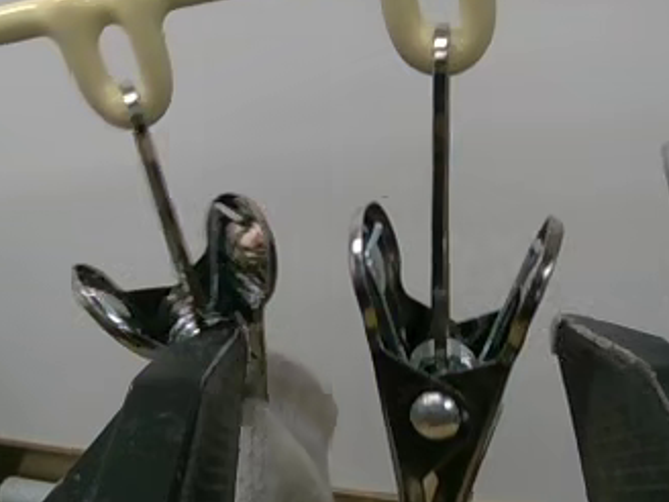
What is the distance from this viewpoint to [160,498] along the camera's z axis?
6.6 centimetres

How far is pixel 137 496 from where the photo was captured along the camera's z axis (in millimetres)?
67

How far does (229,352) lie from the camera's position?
9.4cm

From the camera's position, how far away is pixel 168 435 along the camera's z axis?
0.073 m

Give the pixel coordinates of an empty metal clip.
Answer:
(441, 425)
